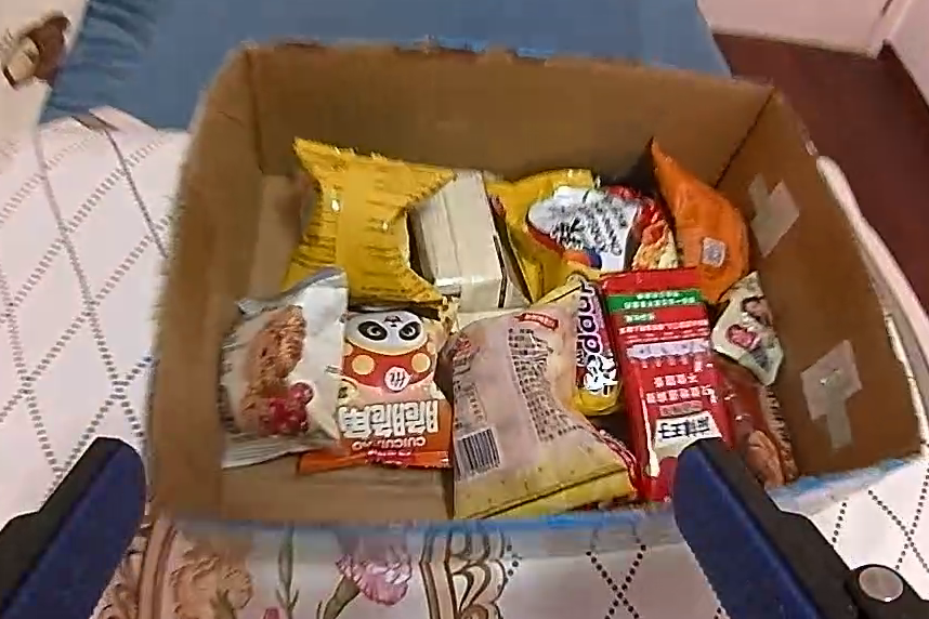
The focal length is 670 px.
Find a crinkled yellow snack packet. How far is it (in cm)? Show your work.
Pixel: (355, 231)
Opposite edges: (362, 302), (374, 156)
Apparent span = sqrt((374 - 362)^2 + (302 - 156)^2) = 146 px
Physical span ≈ 7.1 cm
Depth = focal length * physical span / apparent span = 670 * 7.1 / 146 = 32.6 cm
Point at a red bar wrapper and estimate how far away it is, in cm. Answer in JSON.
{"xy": [656, 314], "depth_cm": 31.8}
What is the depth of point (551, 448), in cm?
26.4
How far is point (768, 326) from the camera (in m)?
0.33
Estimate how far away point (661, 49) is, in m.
1.01
